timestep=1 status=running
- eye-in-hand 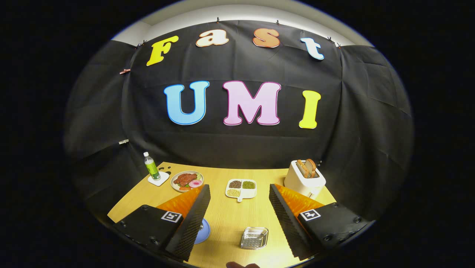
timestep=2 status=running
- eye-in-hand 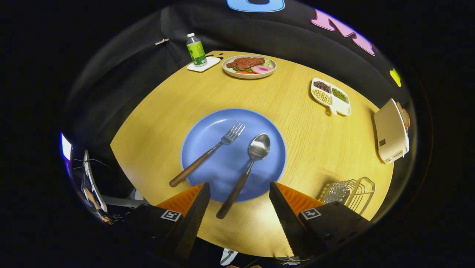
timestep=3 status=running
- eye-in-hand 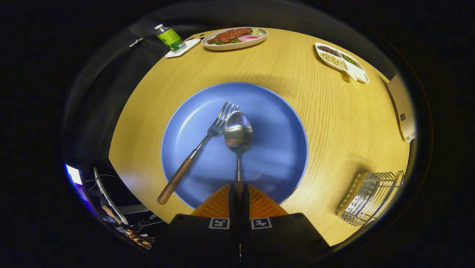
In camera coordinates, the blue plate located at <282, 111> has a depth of 0.156 metres.
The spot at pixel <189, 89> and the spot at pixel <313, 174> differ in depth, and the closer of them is the spot at pixel <313, 174>.
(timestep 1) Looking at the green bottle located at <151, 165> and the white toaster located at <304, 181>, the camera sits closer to the white toaster.
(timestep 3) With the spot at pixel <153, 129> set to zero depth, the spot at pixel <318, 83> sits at -0.047 metres.
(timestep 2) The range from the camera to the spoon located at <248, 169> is 0.215 metres.
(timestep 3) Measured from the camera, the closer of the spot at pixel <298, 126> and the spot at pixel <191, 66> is the spot at pixel <298, 126>.
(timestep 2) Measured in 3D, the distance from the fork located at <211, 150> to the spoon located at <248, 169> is 0.081 metres.
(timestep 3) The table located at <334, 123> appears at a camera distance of 0.147 metres.
